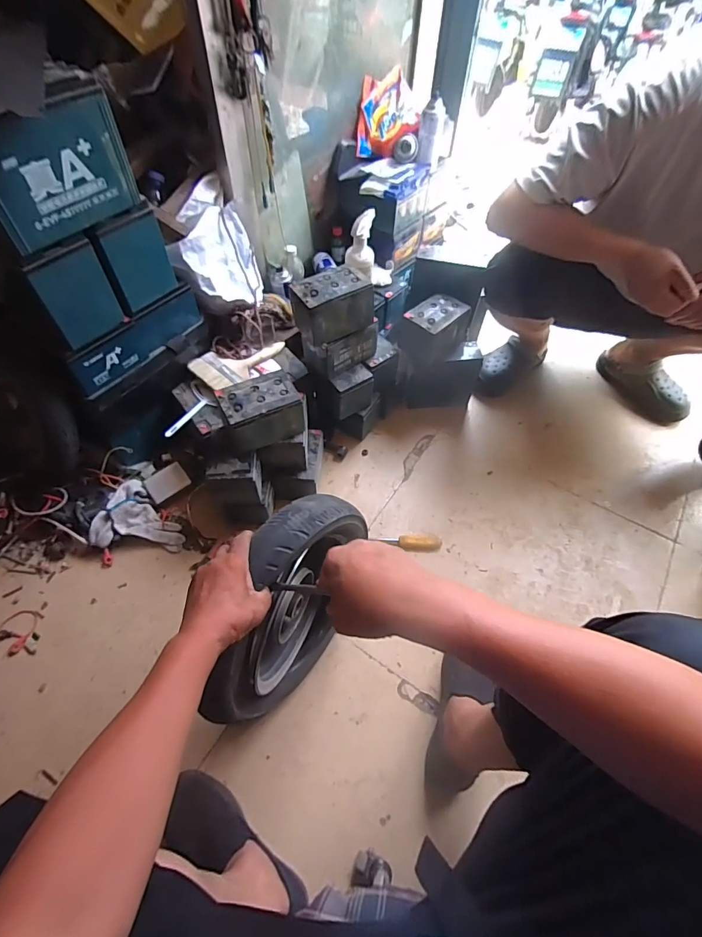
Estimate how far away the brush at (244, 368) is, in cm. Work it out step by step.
Edge pixels: (195, 376), (284, 343)
Actual span across the line of sight ~ 23.4 cm
Span in the image = sqrt((284 - 195)**2 + (376 - 343)**2) = 95 px
Focal length ~ 430 px
Depth = focal length * actual span / span in the image = 430 * 23.4 / 95 = 105.9 cm
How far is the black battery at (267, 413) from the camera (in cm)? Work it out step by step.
Edge pixels: (225, 424), (303, 396)
Actual span across the line of sight ~ 16.9 cm
Span in the image = sqrt((303 - 225)**2 + (424 - 396)**2) = 83 px
Depth = focal length * actual span / span in the image = 430 * 16.9 / 83 = 87.6 cm
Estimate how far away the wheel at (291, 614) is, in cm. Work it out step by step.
Edge pixels: (324, 494), (244, 722)
Actual span across the line of sight ~ 38.1 cm
Span in the image = sqrt((324 - 244)**2 + (722 - 494)**2) = 242 px
Depth = focal length * actual span / span in the image = 430 * 38.1 / 242 = 67.7 cm
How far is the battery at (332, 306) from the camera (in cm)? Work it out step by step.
Edge pixels: (294, 321), (374, 287)
Actual span across the line of sight ~ 18.8 cm
Span in the image = sqrt((374 - 294)**2 + (321 - 287)**2) = 87 px
Depth = focal length * actual span / span in the image = 430 * 18.8 / 87 = 92.9 cm
